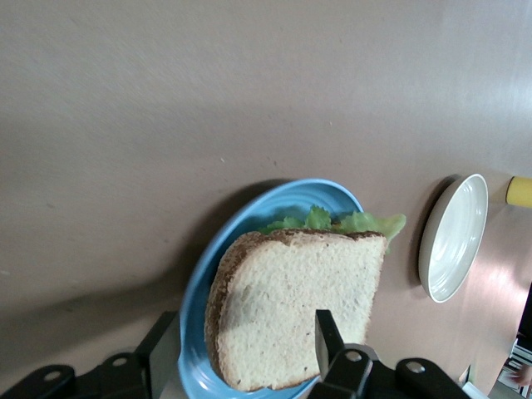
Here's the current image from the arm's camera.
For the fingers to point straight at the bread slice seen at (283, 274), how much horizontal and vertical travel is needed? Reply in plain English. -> Move 0.8 inches to the right and 0.5 inches up to align with the bread slice.
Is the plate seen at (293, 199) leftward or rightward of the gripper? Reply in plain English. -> Right.
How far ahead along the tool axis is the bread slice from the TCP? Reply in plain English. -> About 1.5 inches along the axis.
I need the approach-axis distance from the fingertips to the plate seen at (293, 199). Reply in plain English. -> Roughly 3.5 inches ahead of the tips.
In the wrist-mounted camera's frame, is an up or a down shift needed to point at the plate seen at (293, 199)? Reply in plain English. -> The answer is up.
